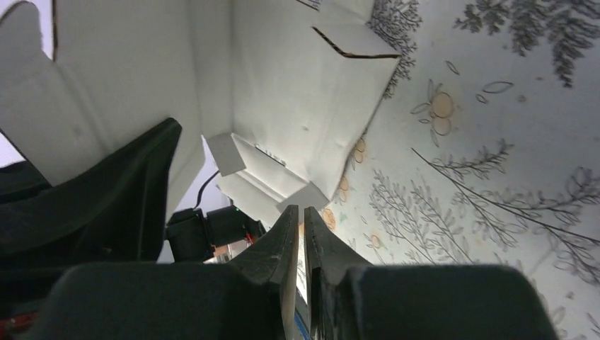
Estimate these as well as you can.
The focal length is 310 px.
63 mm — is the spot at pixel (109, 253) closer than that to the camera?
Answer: no
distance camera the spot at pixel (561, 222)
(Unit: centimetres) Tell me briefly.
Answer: The camera sees the spot at pixel (561, 222) at a depth of 8.8 cm.
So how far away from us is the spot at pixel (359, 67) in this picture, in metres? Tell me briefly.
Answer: The camera is separated from the spot at pixel (359, 67) by 0.144 m.
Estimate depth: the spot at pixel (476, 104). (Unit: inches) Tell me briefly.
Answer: The range from the camera to the spot at pixel (476, 104) is 4.1 in.
